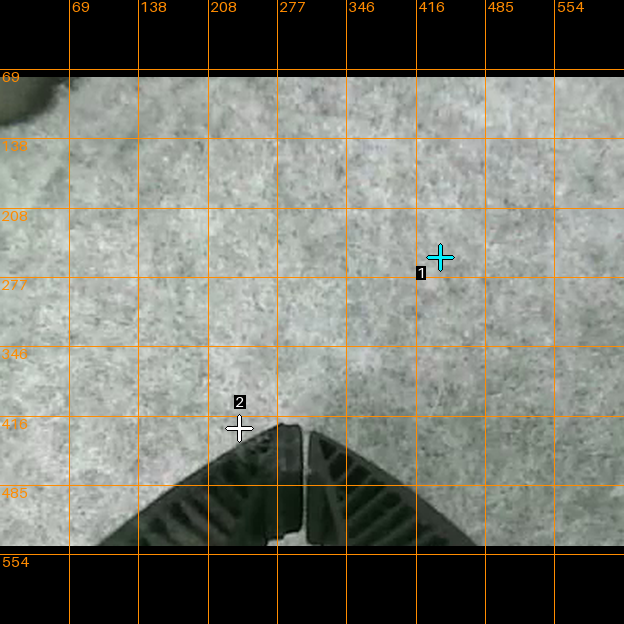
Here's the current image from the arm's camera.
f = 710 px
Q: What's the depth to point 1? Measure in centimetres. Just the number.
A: 14.0
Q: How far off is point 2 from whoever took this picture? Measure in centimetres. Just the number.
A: 13.9
